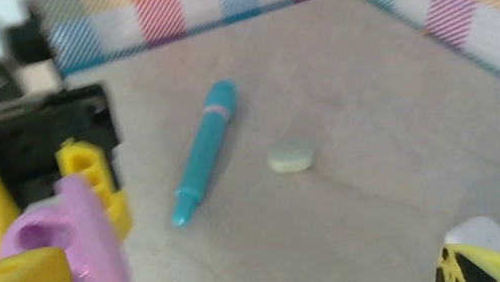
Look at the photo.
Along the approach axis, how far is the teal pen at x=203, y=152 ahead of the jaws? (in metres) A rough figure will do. 0.36 m
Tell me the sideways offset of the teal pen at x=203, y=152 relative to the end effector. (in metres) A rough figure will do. 0.06 m to the left
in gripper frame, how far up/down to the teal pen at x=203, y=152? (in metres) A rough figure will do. 0.19 m down
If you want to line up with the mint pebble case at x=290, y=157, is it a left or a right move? right
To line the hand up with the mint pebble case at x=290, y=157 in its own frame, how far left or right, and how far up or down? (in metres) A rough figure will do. 0.05 m to the right, 0.19 m down
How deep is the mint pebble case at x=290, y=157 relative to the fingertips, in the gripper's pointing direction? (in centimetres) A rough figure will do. 35 cm
